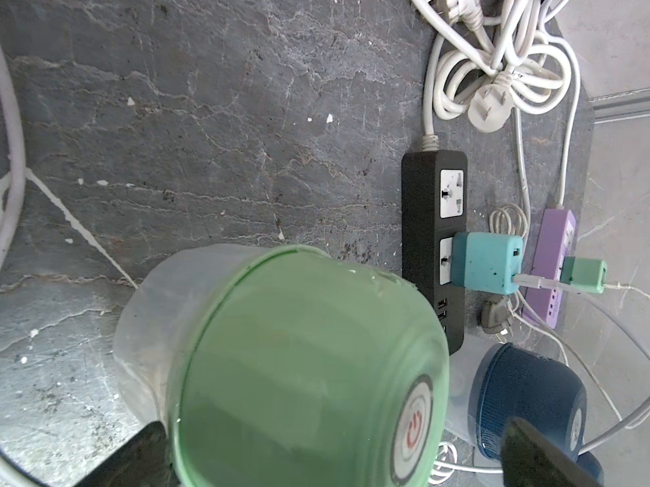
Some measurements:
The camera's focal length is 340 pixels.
Operator: If this photo were rotated 180 degrees, would the black power strip located at x=429, y=188 end up left of centre?
Robot: yes
Operator: Would you need to add to the black power strip located at x=429, y=188's x-coordinate to reach the centre's x?
Robot: no
